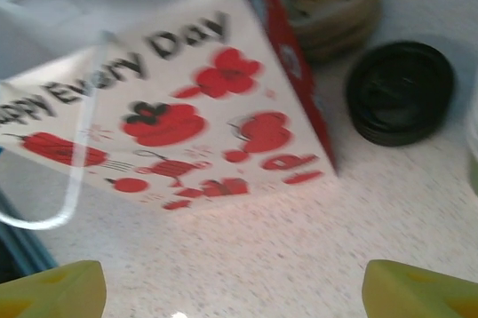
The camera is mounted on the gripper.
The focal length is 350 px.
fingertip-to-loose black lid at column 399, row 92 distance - 29.1 centimeters
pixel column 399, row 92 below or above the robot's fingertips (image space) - above
